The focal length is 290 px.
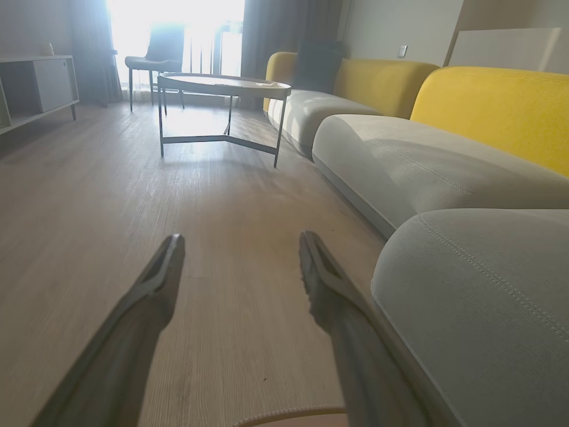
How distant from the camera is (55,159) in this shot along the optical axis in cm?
148.4

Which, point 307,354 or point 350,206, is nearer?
point 307,354

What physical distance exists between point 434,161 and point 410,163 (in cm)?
7.4

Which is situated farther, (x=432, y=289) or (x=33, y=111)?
(x=33, y=111)

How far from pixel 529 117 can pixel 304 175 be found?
1.013 metres

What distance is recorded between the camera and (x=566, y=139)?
1.131 m

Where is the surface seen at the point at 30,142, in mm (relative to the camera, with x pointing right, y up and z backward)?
(-1657, 467, -1661)

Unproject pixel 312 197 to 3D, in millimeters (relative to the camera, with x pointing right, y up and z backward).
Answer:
(134, 80, -1466)

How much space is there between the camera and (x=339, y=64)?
2958 millimetres

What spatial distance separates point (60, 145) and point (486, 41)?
2.796 meters

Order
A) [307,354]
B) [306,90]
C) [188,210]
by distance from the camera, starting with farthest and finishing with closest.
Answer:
1. [306,90]
2. [188,210]
3. [307,354]

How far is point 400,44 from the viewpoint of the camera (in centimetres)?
260.2

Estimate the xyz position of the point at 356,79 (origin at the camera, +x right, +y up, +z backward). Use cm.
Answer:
(62.0, 117.2, -257.2)

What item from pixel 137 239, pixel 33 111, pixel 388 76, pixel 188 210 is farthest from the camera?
pixel 388 76

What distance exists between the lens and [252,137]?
7.655ft

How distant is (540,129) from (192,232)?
4.617ft

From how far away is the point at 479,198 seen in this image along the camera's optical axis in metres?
0.851

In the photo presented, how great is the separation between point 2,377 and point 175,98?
10.562 ft

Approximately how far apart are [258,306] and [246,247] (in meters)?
0.278

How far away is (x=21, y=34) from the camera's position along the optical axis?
2.028m

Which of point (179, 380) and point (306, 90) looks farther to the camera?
point (306, 90)

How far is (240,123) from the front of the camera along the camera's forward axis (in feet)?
8.879

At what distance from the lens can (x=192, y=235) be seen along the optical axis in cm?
104.3
